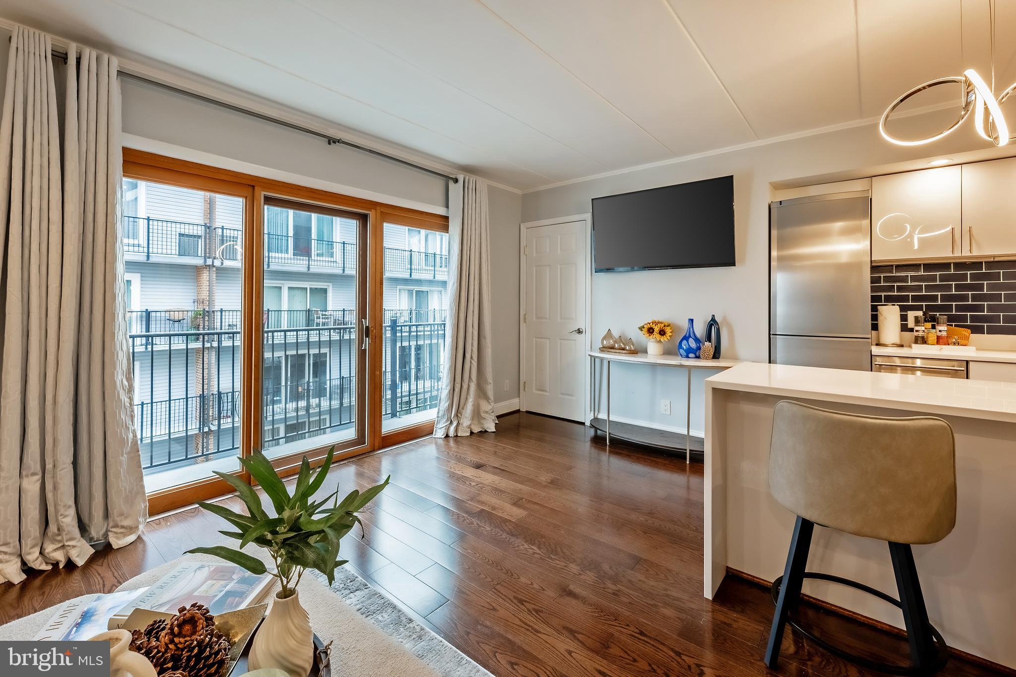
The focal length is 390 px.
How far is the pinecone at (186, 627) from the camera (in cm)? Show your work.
Edges: (160, 649), (207, 609)
True span ~ 11.9 cm
Span in the image = sqrt((207 - 160)**2 + (649 - 609)**2) = 62 px
Depth = focal length * true span / span in the image = 390 * 11.9 / 62 = 74.9 cm
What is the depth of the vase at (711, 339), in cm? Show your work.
Edges: (712, 314), (714, 359)
True span ~ 36.0 cm
Span in the image = sqrt((714 - 712)**2 + (359 - 314)**2) = 45 px
Depth = focal length * true span / span in the image = 390 * 36.0 / 45 = 312.0 cm
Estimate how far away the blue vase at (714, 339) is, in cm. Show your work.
Edges: (712, 314), (712, 358)
True span ~ 35.6 cm
Span in the image = 358 - 314 = 44 px
Depth = focal length * true span / span in the image = 390 * 35.6 / 44 = 315.5 cm
